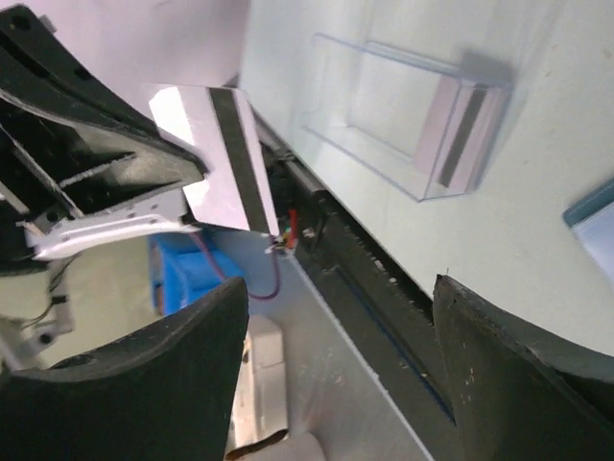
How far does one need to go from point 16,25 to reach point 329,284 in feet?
1.345

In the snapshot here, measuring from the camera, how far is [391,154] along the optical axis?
0.421m

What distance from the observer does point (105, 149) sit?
0.219m

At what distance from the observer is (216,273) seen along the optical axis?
79.6 centimetres

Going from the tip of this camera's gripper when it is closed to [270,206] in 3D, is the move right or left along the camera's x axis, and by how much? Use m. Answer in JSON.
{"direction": "left", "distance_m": 0.031}

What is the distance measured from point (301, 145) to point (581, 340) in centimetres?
41.1

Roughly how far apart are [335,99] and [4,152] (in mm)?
351

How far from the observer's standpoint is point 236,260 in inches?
32.77

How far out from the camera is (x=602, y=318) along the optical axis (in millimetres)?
259

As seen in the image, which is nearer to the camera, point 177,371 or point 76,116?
point 177,371

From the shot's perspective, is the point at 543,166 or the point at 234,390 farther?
the point at 543,166

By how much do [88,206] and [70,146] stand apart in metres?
0.033

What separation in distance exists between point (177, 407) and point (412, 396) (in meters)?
0.394

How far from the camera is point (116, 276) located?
9.533 ft

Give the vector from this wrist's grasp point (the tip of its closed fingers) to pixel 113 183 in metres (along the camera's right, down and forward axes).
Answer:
(-0.118, -0.043, 0.086)

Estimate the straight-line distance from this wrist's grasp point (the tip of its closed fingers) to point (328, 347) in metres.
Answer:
0.444

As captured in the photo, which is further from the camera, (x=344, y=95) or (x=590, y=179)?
(x=344, y=95)

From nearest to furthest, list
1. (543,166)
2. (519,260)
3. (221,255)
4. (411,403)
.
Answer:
(543,166) → (519,260) → (411,403) → (221,255)

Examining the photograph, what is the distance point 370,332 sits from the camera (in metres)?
0.477

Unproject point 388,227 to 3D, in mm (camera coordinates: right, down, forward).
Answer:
(88, -4, 438)

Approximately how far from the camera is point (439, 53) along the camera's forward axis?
0.353 m

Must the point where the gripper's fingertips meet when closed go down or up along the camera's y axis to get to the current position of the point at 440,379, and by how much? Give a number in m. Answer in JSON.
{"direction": "down", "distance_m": 0.127}

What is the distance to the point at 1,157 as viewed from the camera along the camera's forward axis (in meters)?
0.223

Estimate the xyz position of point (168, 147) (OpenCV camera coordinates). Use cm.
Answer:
(-6.8, -4.1, 20.9)

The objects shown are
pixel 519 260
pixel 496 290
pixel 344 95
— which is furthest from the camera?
pixel 344 95

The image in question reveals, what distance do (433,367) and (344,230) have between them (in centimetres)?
18.9

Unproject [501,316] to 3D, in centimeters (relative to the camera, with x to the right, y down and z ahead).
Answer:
(4.7, 2.1, 9.7)
